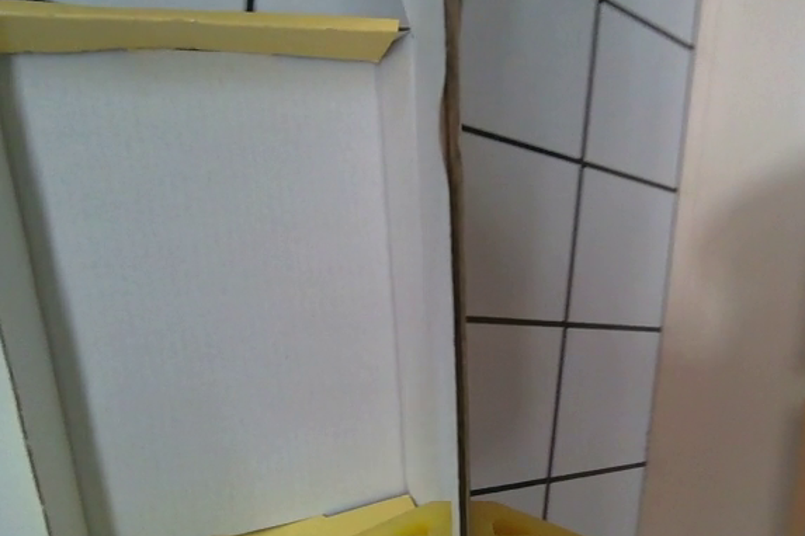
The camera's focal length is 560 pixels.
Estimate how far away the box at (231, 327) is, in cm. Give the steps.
True span ≈ 20.6 cm
Endpoints: (224, 12), (236, 533)
Span in pixels = sqrt((236 - 224)^2 + (533 - 12)^2) = 521 px
Distance from the camera = focal length * true span / span in pixels = 560 * 20.6 / 521 = 22.1 cm
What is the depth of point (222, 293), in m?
0.221
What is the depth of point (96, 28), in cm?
17.9
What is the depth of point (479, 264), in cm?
30.5
